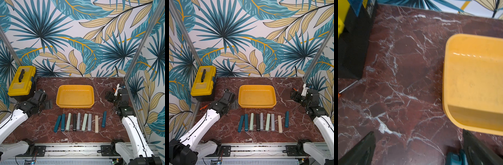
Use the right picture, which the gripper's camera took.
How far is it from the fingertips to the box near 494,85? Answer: 32.9 centimeters
